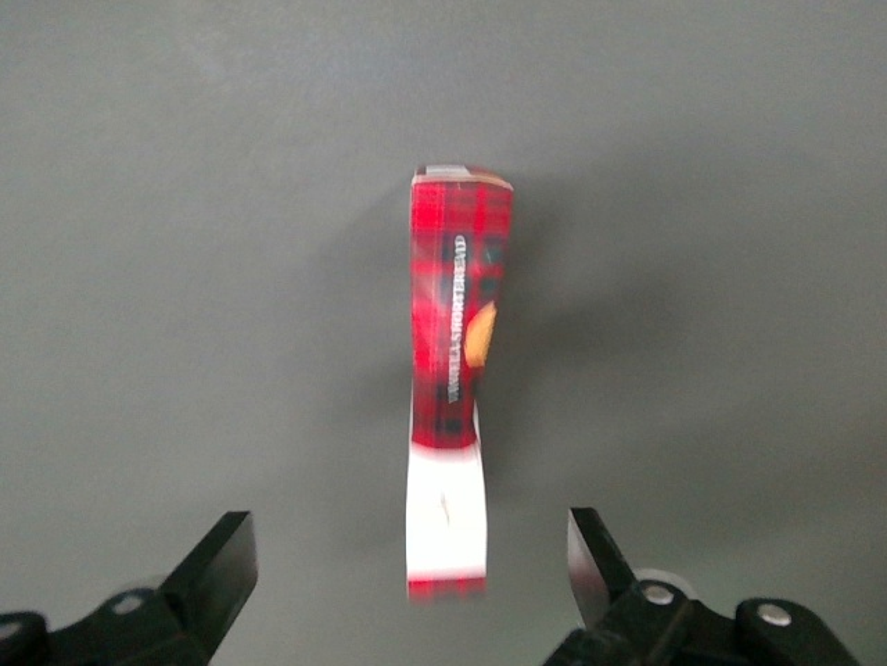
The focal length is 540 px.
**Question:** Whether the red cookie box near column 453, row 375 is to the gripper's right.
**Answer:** Yes

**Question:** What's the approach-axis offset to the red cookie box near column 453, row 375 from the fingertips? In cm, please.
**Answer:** 8.7

